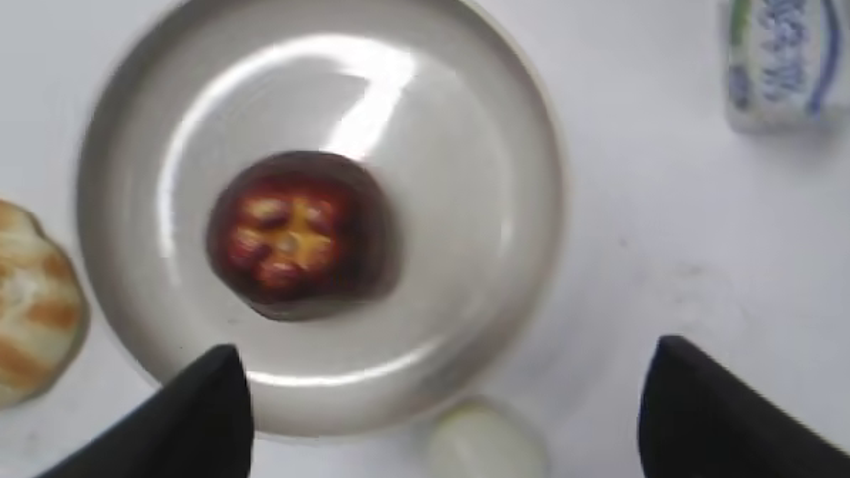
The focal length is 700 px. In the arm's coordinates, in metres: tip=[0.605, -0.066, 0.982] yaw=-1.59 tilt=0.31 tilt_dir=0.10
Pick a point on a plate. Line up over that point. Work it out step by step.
Plate: pixel (470, 152)
Going straight down, the gripper lands at: (460, 262)
Gap right in the picture ~ 0.004 m
Gap up in the picture ~ 0.047 m
Picture right, in the arm's axes = (cos(yaw), sin(yaw)) = (cos(-1.59), sin(-1.59)) = (-0.019, -1.000)
Picture up, in the arm's axes = (-sin(yaw), cos(yaw)) = (1.000, -0.019)
Move = gap right * picture right + gap up * picture up = 0.004 * (-0.019, -1.000) + 0.047 * (1.000, -0.019) = (0.047, -0.005) m
Goal = tip + move = (0.605, -0.066) + (0.047, -0.005) = (0.652, -0.071) m
Distance to move = sqrt(0.047**2 + (-0.005)**2) = 0.047 m
Lined up to begin with (within 0.02 m)? 0.047 >= 0.02, so no
